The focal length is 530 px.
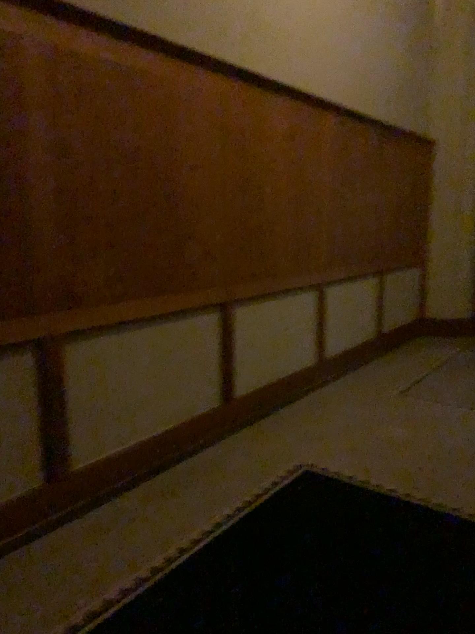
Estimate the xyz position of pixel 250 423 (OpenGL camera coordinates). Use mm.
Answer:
(89, -750, -3514)

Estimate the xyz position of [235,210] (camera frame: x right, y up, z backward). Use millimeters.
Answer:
(-9, 594, -3174)

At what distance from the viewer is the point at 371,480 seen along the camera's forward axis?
2.76 metres

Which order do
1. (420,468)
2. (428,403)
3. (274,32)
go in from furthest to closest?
1. (428,403)
2. (274,32)
3. (420,468)

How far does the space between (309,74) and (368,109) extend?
969mm

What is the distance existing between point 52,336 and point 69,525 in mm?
854

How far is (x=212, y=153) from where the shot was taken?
297 cm

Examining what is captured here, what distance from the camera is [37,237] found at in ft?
7.11

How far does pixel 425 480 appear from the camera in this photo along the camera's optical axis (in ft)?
9.08

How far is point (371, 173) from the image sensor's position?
4598mm

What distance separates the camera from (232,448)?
3154 mm

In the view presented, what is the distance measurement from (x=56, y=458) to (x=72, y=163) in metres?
1.29

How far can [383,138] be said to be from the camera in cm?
475

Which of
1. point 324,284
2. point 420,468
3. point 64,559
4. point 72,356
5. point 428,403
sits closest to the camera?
point 64,559

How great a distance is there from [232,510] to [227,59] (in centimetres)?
241

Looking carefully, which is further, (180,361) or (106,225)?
(180,361)

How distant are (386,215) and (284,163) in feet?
5.75

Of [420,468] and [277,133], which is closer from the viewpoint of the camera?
[420,468]

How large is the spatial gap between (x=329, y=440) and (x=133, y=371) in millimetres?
1309

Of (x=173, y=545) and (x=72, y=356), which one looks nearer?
(x=173, y=545)

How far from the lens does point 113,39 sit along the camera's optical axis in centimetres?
236

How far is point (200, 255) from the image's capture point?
9.77ft

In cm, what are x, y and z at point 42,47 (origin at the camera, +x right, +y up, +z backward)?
(-77, 104, -209)
